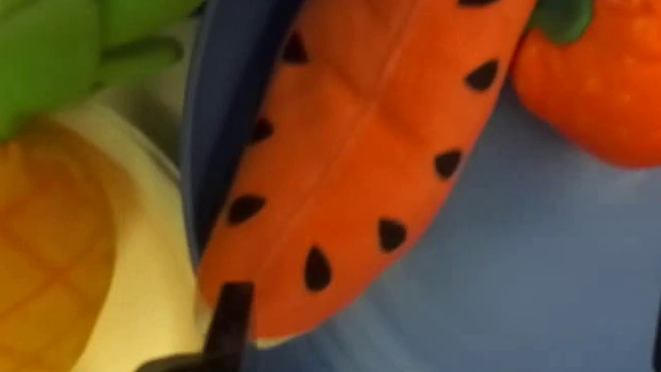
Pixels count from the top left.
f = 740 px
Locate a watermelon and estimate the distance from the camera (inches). (387,80), 6.7 inches
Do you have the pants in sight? No.
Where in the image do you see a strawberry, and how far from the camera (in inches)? (637,60), 6.9 inches
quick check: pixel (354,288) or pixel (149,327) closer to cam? Pixel (354,288).
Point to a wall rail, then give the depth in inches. I can't answer that: there isn't a wall rail in the photo.
